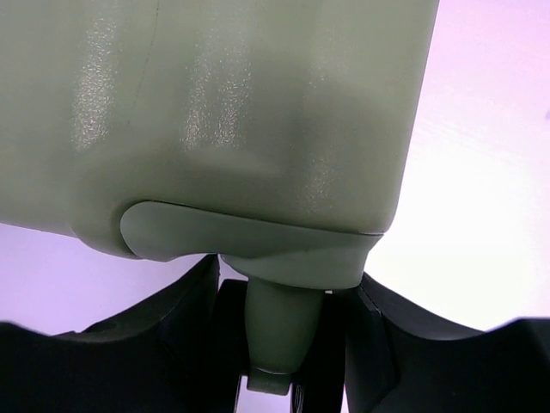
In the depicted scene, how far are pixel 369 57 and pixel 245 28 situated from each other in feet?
0.106

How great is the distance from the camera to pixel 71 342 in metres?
0.042

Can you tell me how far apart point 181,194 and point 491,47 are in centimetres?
32.2

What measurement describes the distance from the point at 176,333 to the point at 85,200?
47 millimetres

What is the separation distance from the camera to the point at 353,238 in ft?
0.305

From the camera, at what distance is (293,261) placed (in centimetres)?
9.5

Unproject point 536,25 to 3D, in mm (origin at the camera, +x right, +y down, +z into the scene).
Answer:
(220, -159, 288)

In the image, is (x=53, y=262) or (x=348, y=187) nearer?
(x=348, y=187)

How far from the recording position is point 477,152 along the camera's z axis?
0.957 feet

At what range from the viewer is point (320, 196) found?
89 mm

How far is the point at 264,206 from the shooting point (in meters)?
0.089

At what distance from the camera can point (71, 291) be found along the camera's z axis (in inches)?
13.12

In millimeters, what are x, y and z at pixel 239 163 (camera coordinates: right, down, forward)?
(-11, -12, 87)

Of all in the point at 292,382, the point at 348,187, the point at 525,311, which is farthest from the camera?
the point at 525,311

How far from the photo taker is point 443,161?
0.967 feet

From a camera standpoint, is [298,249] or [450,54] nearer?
[298,249]

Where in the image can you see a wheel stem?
(277,335)

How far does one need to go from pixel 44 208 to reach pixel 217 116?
60mm
